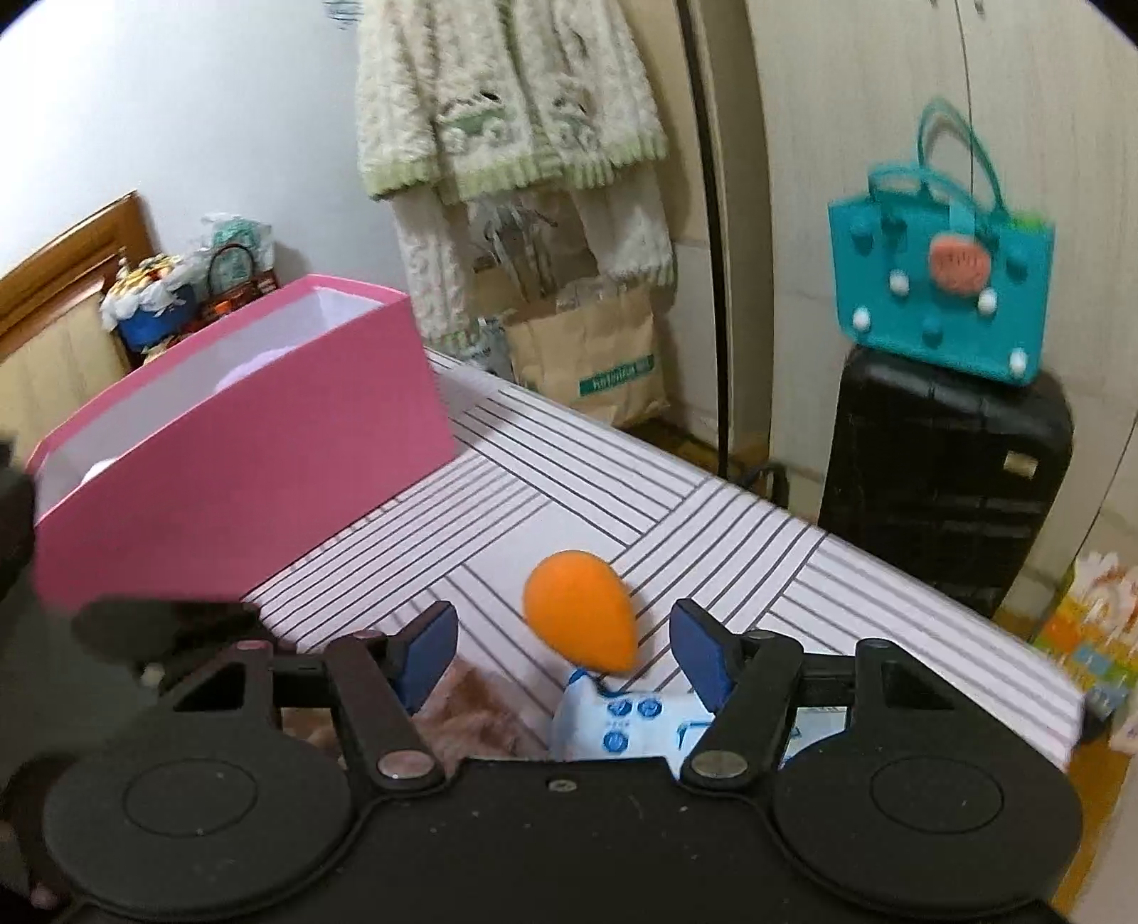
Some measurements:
Which is the more distant of the paper bag and the pink box?
1. the pink box
2. the paper bag
2
How wide is the sponge, for grasping purposes?
1. 2.8 cm
2. 4.2 cm
2
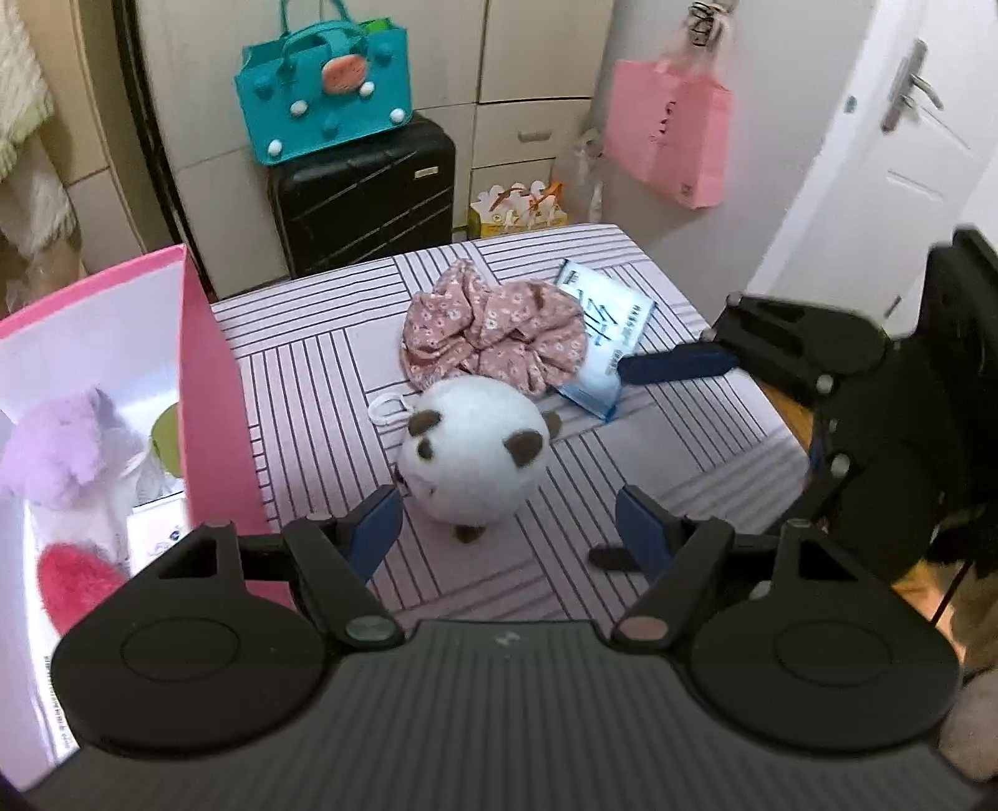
Which is the more distant of the pink floral scrunchie and the teal bag seen at (325, 82)?
1. the pink floral scrunchie
2. the teal bag
2
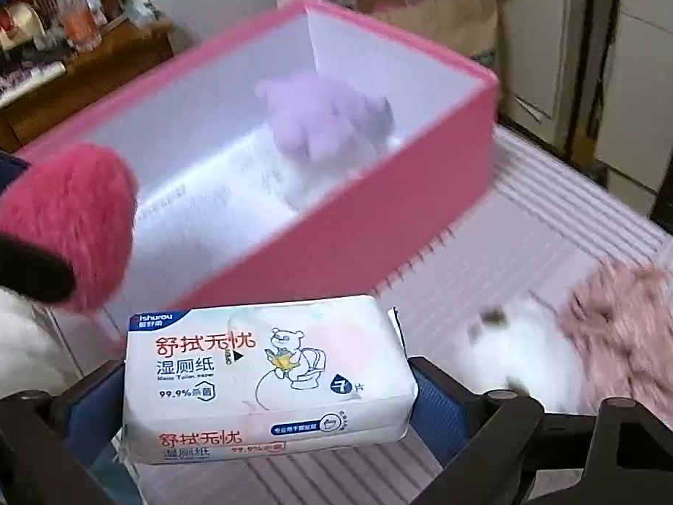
Which is the more distant of the pink knitted cloth and the wet-wipe pack?
1. the wet-wipe pack
2. the pink knitted cloth
2
